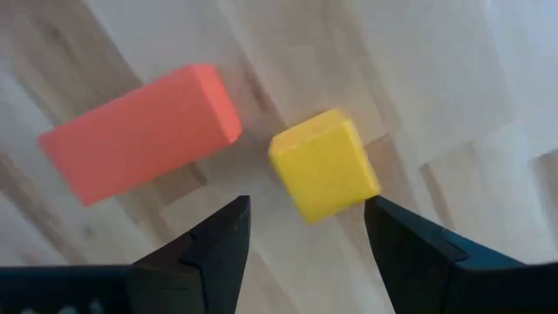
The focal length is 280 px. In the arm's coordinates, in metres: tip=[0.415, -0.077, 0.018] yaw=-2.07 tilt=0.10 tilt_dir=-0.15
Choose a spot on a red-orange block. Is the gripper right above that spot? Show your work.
Red-orange block: at (169, 123)
Where the gripper would land: (311, 205)
Gap right in the picture ≈ -0.048 m
Gap up in the picture ≈ 0.033 m
Picture right, in the arm's axes = (cos(yaw), sin(yaw)) = (cos(-2.07), sin(-2.07)) = (-0.479, -0.878)
Picture up, in the arm's axes = (-sin(yaw), cos(yaw)) = (0.878, -0.479)
Move = gap right * picture right + gap up * picture up = -0.048 * (-0.479, -0.878) + 0.033 * (0.878, -0.479) = (0.052, 0.026) m
New position = tip + move = (0.415, -0.077) + (0.052, 0.026) = (0.467, -0.051) m
Length of the move = sqrt(0.052^2 + 0.026^2) = 0.058 m
Lined up (within 0.02 m)? 0.058 >= 0.02, so no
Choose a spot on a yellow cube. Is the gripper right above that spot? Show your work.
Yellow cube: at (318, 158)
Where the gripper would land: (311, 205)
Gap right in the picture ≈ 0.002 m
Gap up in the picture ≈ 0.022 m
Picture right, in the arm's axes = (cos(yaw), sin(yaw)) = (cos(-2.07), sin(-2.07)) = (-0.479, -0.878)
Picture up, in the arm's axes = (-sin(yaw), cos(yaw)) = (0.878, -0.479)
Move = gap right * picture right + gap up * picture up = 0.002 * (-0.479, -0.878) + 0.022 * (0.878, -0.479) = (0.018, -0.012) m
New position = tip + move = (0.415, -0.077) + (0.018, -0.012) = (0.433, -0.089) m
Length of the move = sqrt(0.018^2 + (-0.012)^2) = 0.022 m
Lined up (within 0.02 m)? 0.022 >= 0.02, so no
